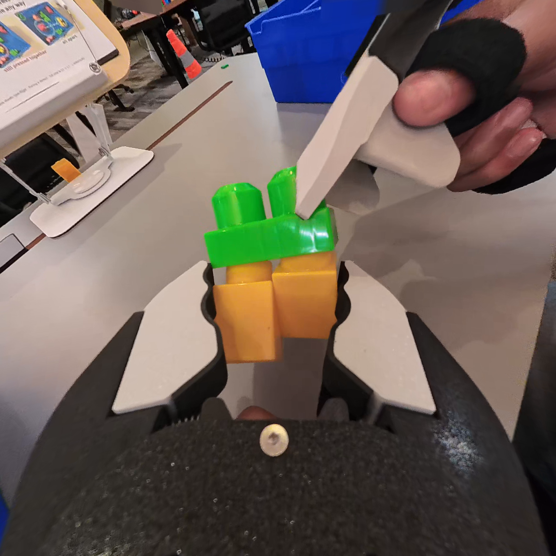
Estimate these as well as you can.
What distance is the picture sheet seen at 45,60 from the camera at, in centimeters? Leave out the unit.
29.6
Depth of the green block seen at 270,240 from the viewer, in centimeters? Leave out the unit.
10.4
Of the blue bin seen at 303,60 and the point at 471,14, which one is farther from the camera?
blue bin seen at 303,60
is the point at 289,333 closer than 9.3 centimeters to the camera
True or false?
False.
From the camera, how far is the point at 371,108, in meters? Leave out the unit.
0.082
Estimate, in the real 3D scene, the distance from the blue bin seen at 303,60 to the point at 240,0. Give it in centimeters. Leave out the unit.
280.7
